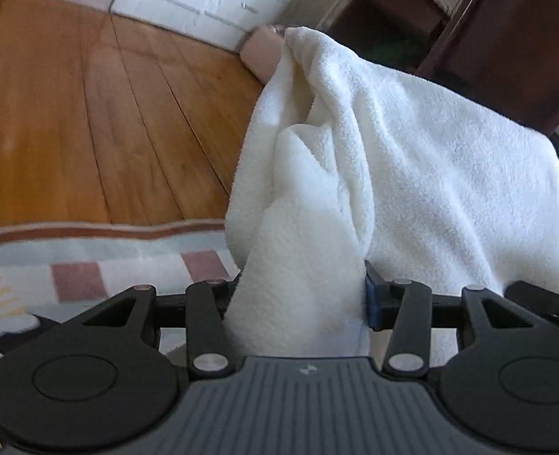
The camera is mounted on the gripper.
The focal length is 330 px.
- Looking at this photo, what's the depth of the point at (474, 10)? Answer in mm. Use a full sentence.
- In camera coordinates, the point at (474, 10) has a depth of 553mm.
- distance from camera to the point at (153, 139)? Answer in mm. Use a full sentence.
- From where the picture was taken, the point at (153, 139) is about 646mm away.
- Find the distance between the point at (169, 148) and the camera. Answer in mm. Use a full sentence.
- Seen from the camera, the point at (169, 148) lies at a depth of 662mm.
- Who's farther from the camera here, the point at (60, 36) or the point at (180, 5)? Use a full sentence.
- Of the point at (60, 36) and the point at (180, 5), the more distant from the viewpoint is the point at (180, 5).
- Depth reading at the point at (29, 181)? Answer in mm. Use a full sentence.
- The range from the camera to the point at (29, 181) is 393mm.
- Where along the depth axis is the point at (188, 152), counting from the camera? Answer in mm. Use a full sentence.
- In this image, the depth of the point at (188, 152) is roughly 692mm.
